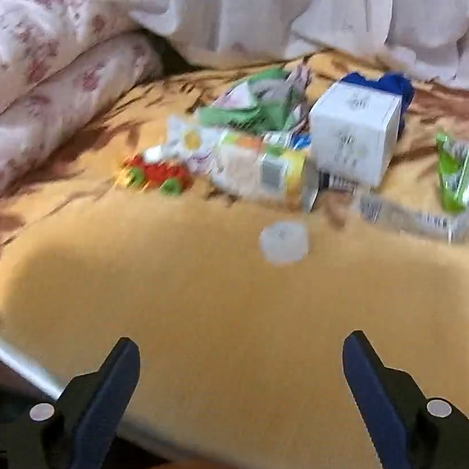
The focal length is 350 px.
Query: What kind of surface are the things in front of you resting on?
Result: They are resting on a yellow-orange surface with a brown pattern towards the back.
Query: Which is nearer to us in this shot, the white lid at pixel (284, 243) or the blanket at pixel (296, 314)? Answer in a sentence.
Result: The nearer one is the blanket.
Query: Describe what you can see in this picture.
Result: Two dark gripper fingers are held over a yellow-orange surface with a round white disc in the middle, and behind it are a white box, crumpled wrappers and a small red, yellow and green toy, with floral fabric and a white curtain at the back.
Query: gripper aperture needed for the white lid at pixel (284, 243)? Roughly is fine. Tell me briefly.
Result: Something like 3 centimetres.
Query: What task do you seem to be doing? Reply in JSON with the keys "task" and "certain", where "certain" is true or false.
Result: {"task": "possibly picking up or sorting small items from the surface", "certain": false}
